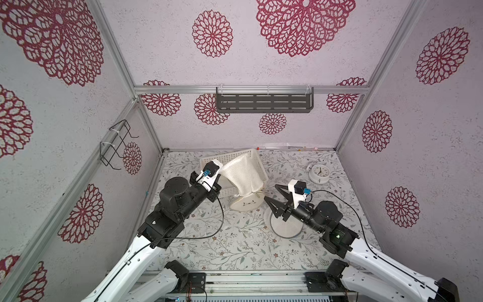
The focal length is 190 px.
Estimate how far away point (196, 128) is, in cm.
115.2
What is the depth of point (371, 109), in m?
0.97
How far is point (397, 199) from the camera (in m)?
0.82
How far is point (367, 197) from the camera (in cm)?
101.8
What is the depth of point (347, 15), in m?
0.74
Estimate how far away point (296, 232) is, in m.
0.84
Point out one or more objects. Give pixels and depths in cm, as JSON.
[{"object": "aluminium base rail", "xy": [328, 282], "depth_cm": 67.0}, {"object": "white round alarm clock", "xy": [319, 173], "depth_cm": 106.1}]
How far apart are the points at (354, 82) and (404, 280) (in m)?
0.88
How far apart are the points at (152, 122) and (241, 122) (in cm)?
53.1
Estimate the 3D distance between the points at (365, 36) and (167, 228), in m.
1.05
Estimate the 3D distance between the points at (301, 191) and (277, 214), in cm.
12.4
